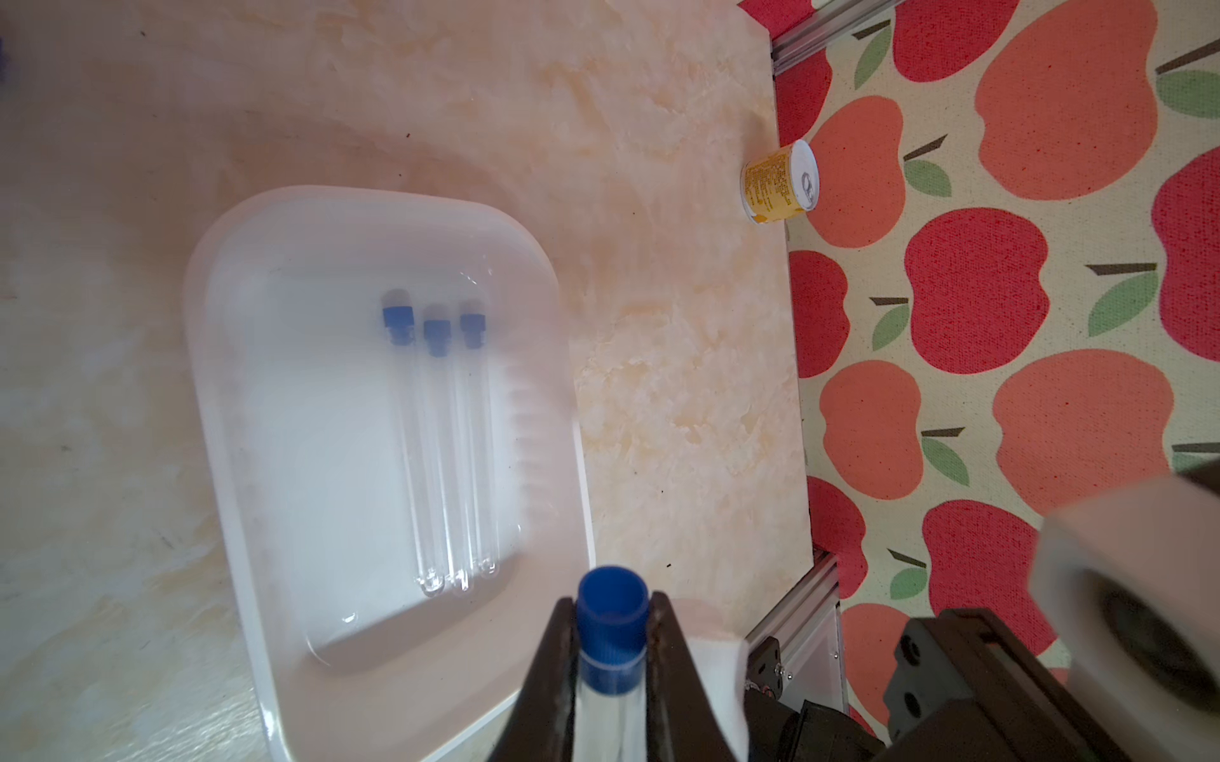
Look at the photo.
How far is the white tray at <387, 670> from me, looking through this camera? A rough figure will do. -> Estimated at 24 centimeters.
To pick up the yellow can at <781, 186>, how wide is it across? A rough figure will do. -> Somewhere near 9 centimeters.
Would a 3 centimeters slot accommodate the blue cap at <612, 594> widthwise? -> yes
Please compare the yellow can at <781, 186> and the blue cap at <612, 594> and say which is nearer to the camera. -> Looks like the blue cap.
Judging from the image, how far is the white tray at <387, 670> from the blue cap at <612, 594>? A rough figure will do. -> About 23 centimeters.
